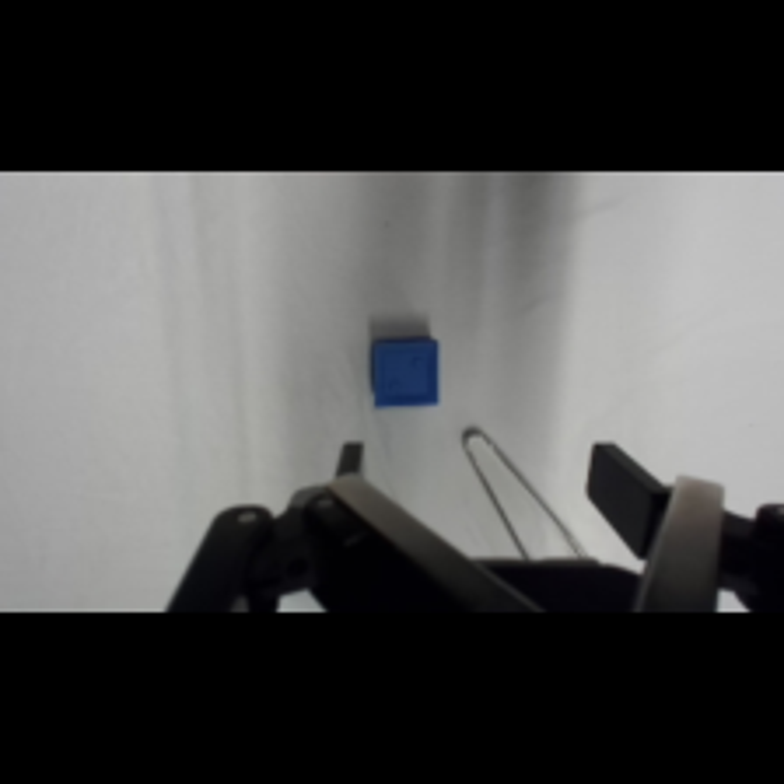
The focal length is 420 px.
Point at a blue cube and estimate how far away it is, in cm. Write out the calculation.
Position in the image: (404, 372)
Edge pixels: (402, 339), (406, 402)
Size in the image = sqrt((406 - 402)**2 + (402 - 339)**2) = 63 px
Actual size ~ 5.5 cm
Depth = focal length * actual size / size in the image = 420 * 5.5 / 63 = 36.7 cm
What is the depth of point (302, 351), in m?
0.403
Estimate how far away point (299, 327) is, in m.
0.398
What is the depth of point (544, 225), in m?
0.394
